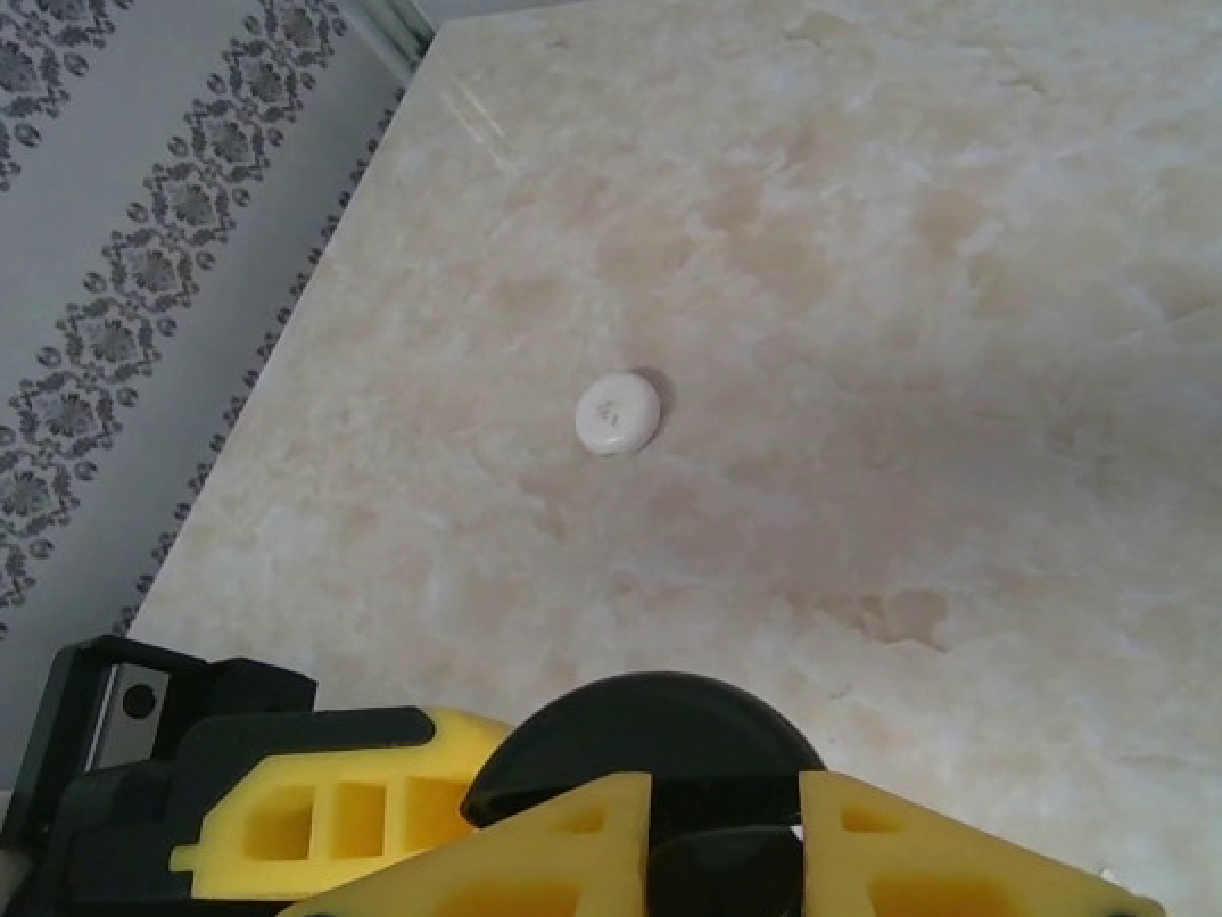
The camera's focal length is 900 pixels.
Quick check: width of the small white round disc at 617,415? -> 1.9 inches
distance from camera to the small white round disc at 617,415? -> 19.2 inches
